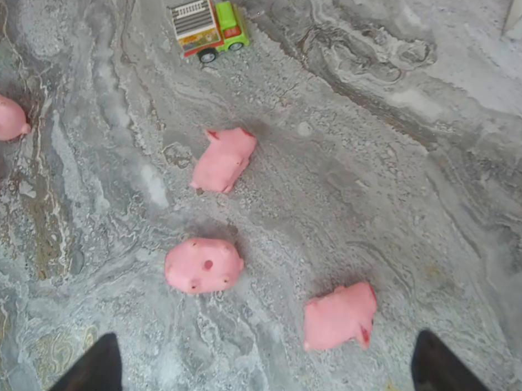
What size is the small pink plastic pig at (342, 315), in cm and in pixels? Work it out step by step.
Physical size ~ 3.9 cm
Opposite edges: (305, 316), (373, 315)
Size in the image = sqrt((373 - 305)**2 + (316 - 315)**2) = 68 px
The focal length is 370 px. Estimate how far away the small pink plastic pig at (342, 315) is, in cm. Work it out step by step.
Depth = focal length * physical size / size in the image = 370 * 3.9 / 68 = 21.2 cm
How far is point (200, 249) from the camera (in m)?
0.23
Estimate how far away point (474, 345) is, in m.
0.23
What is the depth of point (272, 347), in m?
0.24
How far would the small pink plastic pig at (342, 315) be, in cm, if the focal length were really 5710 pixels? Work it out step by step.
Depth = focal length * physical size / size in the image = 5710 * 3.9 / 68 = 327.5 cm
